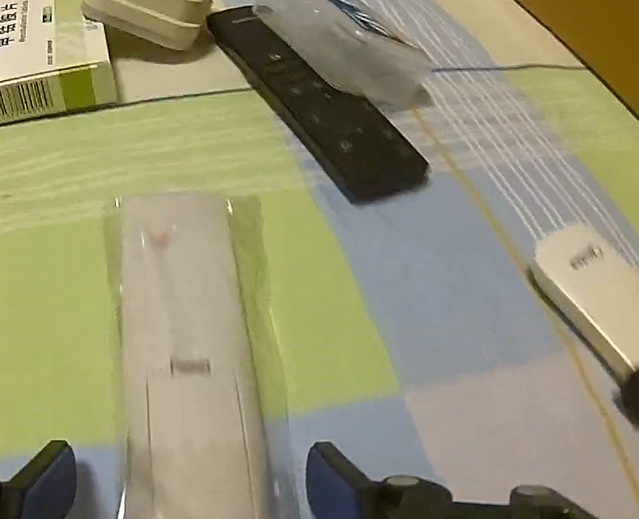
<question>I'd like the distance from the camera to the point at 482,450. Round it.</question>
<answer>Somewhere near 18 cm.</answer>
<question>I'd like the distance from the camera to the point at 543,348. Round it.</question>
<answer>Somewhere near 20 cm.</answer>
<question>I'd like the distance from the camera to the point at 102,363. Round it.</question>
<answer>Somewhere near 18 cm.</answer>
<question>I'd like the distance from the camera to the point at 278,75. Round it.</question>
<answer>Somewhere near 27 cm.</answer>
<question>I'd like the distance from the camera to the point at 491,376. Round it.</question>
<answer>Somewhere near 19 cm.</answer>
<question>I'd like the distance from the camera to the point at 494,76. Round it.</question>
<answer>Somewhere near 32 cm.</answer>
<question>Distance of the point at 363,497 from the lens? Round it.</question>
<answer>The depth is 11 cm.</answer>
